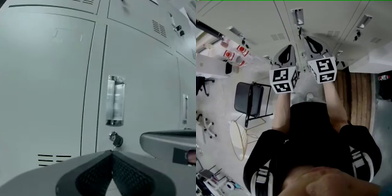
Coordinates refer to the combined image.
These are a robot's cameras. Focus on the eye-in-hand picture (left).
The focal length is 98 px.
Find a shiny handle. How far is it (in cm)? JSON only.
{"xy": [115, 99], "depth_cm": 21.8}
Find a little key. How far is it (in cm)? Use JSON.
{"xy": [115, 139], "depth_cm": 19.8}
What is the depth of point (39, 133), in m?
0.16
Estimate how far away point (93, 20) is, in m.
0.21
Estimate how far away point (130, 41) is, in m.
0.25
